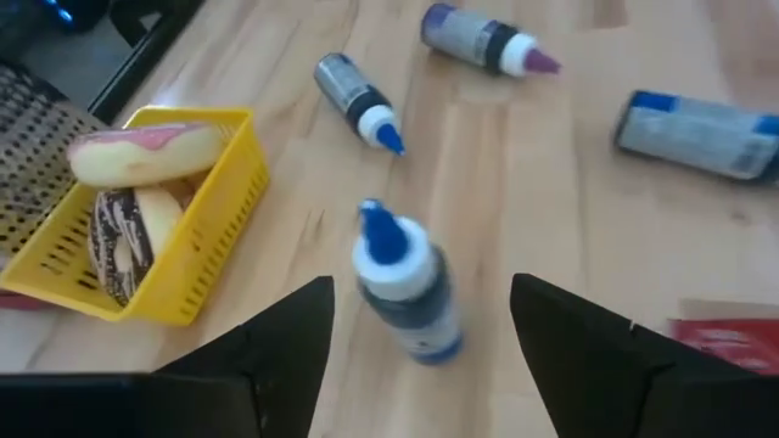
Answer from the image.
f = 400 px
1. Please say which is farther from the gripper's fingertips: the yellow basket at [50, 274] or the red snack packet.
the yellow basket
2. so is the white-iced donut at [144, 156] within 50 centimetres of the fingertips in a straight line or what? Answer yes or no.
yes
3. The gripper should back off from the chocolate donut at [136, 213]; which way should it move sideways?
right
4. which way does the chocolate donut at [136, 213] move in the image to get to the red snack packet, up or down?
down
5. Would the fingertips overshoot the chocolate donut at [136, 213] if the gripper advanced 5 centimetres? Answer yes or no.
no
